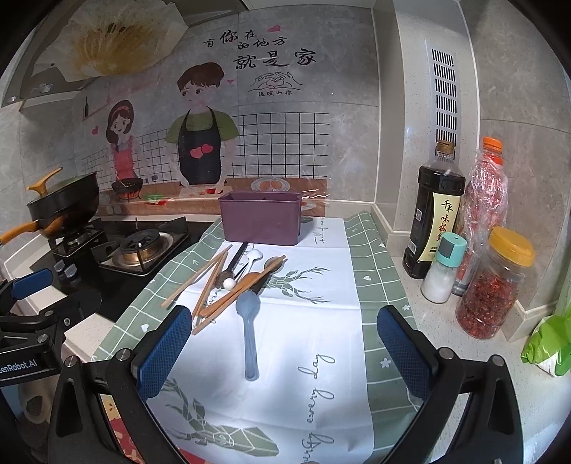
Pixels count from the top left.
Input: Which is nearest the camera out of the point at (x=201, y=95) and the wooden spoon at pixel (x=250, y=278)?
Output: The wooden spoon at pixel (x=250, y=278).
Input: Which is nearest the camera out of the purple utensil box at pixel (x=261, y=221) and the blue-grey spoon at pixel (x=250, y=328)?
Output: The blue-grey spoon.
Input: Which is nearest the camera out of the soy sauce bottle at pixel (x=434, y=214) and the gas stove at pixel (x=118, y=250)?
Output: The soy sauce bottle.
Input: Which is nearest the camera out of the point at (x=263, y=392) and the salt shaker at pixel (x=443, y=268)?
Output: The point at (x=263, y=392).
